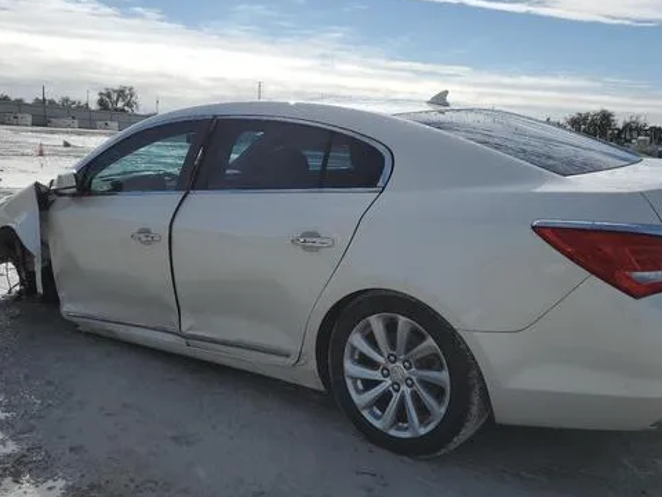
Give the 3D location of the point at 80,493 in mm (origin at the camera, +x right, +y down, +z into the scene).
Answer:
(-997, 976, 3090)

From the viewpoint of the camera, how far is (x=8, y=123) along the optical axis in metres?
78.3

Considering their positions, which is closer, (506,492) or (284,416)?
(506,492)

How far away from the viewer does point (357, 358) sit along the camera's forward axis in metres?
3.56

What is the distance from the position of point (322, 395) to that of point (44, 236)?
2232 mm

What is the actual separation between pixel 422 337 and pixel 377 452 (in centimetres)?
59

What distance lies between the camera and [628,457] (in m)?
3.49

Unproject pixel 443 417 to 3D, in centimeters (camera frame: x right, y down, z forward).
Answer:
(48, 72, 328)

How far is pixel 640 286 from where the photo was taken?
2.82 meters

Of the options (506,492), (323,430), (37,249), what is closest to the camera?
(506,492)

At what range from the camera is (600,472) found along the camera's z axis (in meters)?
3.34

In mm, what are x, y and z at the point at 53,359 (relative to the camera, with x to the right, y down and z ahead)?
(-1650, 661, 4630)

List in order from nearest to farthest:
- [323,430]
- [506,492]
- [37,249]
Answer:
[506,492] < [323,430] < [37,249]

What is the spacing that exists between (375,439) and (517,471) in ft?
2.11

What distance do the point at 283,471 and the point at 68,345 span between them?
217 centimetres

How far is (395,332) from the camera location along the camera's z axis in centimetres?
343

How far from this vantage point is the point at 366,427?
3.53 m

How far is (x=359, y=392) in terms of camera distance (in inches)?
140

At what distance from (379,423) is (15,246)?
3.25 m

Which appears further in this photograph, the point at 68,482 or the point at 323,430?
the point at 323,430

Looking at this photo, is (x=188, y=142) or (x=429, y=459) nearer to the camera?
(x=429, y=459)

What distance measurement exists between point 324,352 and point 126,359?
1.55m

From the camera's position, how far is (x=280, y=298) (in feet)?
12.2
